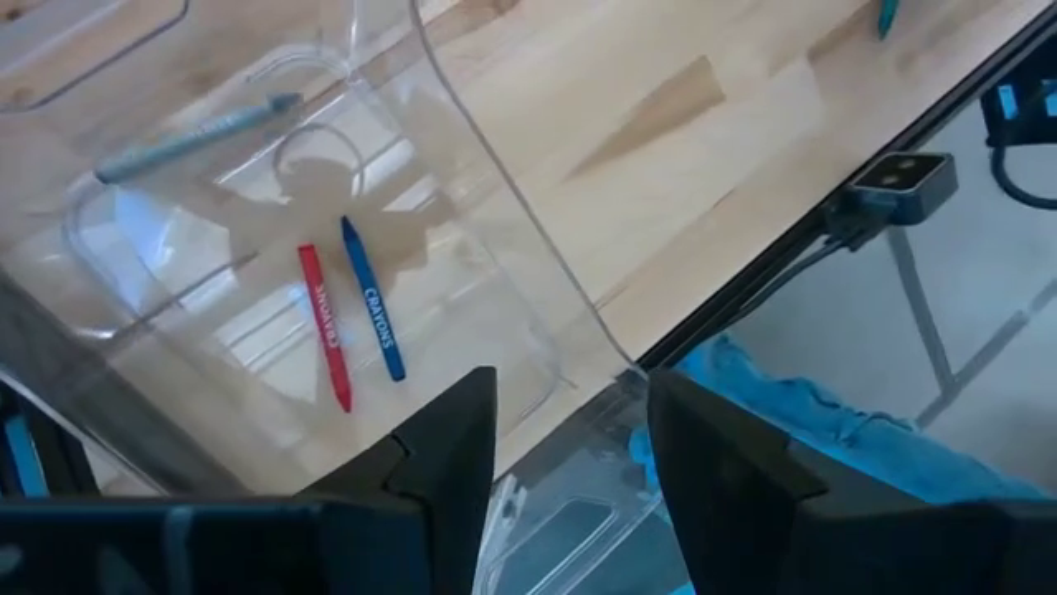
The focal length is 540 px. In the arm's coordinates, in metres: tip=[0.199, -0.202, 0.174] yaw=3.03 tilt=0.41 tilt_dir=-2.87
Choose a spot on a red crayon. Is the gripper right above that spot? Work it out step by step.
Red crayon: pixel (324, 324)
Where the gripper would land: (418, 270)
Gap right in the image ≈ -0.050 m
Gap up in the image ≈ -0.025 m
Image right, in the arm's axes = (cos(yaw), sin(yaw)) = (cos(3.03), sin(3.03)) = (-0.994, 0.111)
Image up, in the arm's axes = (-sin(yaw), cos(yaw)) = (-0.111, -0.994)
Move = gap right × image right + gap up × image up = -0.050 × (-0.994, 0.111) + (-0.025) × (-0.111, -0.994) = (0.052, 0.019) m
New position = tip + move = (0.199, -0.202) + (0.052, 0.019) = (0.251, -0.183) m
Length of the move = √(0.052² + 0.019²) = 0.055 m
Lined up (within 0.02 m)? 0.055 ≥ 0.02, so no
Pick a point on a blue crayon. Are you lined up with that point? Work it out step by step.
Blue crayon: pixel (377, 318)
Where the gripper would land: (418, 270)
Gap right in the image ≈ -0.024 m
Gap up in the image ≈ -0.023 m
Image right, in the arm's axes = (cos(yaw), sin(yaw)) = (cos(3.03), sin(3.03)) = (-0.994, 0.111)
Image up, in the arm's axes = (-sin(yaw), cos(yaw)) = (-0.111, -0.994)
Move = gap right × image right + gap up × image up = -0.024 × (-0.994, 0.111) + (-0.023) × (-0.111, -0.994) = (0.026, 0.020) m
New position = tip + move = (0.199, -0.202) + (0.026, 0.020) = (0.225, -0.182) m
Length of the move = √(0.026² + 0.020²) = 0.033 m
Lined up (within 0.02 m)? 0.033 ≥ 0.02, so no
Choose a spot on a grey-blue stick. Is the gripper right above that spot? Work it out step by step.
Grey-blue stick: pixel (200, 136)
Where the gripper would land: (418, 270)
Gap right in the image ≈ -0.096 m
Gap up in the image ≈ 0.067 m
Image right, in the arm's axes = (cos(yaw), sin(yaw)) = (cos(3.03), sin(3.03)) = (-0.994, 0.111)
Image up, in the arm's axes = (-sin(yaw), cos(yaw)) = (-0.111, -0.994)
Move = gap right × image right + gap up × image up = -0.096 × (-0.994, 0.111) + 0.067 × (-0.111, -0.994) = (0.088, -0.077) m
New position = tip + move = (0.199, -0.202) + (0.088, -0.077) = (0.287, -0.279) m
Length of the move = √(0.088² + (-0.077)²) = 0.117 m
Lined up (within 0.02 m)? 0.117 ≥ 0.02, so no
